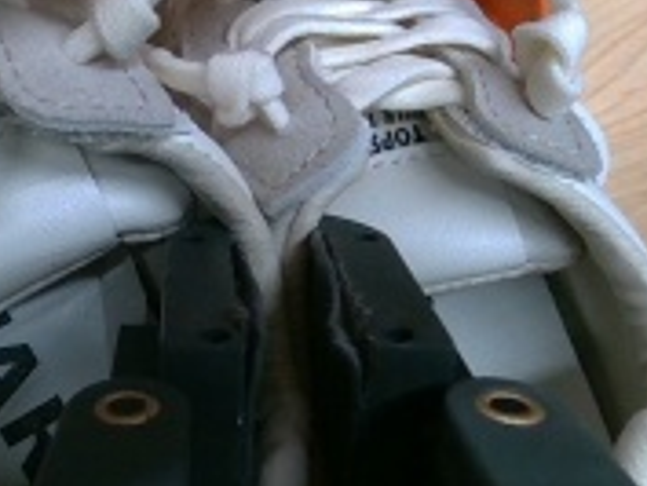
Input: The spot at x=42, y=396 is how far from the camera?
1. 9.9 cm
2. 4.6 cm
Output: 1
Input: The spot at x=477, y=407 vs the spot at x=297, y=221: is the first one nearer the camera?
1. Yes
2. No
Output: 1
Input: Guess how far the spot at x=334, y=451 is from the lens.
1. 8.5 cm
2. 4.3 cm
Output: 1
